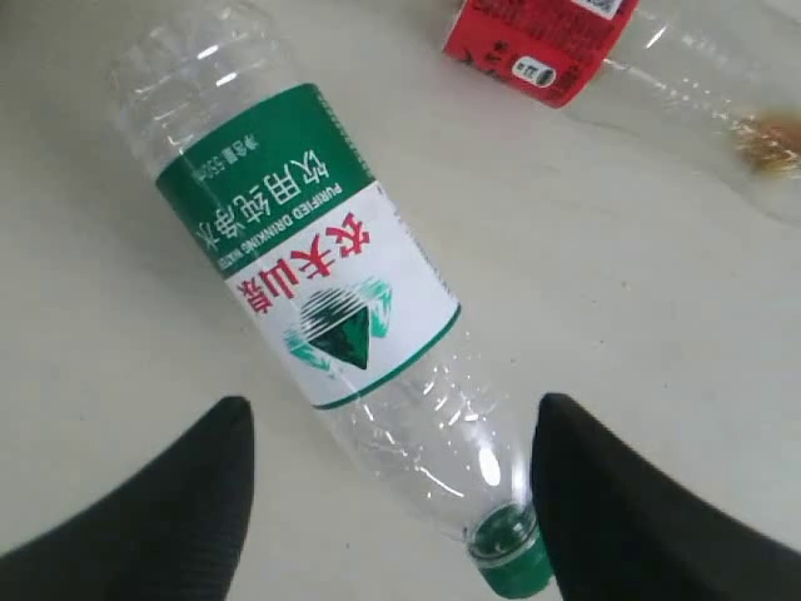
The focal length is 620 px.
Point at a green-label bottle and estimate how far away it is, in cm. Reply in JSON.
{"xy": [314, 277], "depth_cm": 18.1}
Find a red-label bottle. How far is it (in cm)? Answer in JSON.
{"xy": [538, 43], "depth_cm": 18.2}
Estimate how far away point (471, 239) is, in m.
0.24
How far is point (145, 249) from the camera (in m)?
0.24
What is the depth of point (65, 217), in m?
0.23
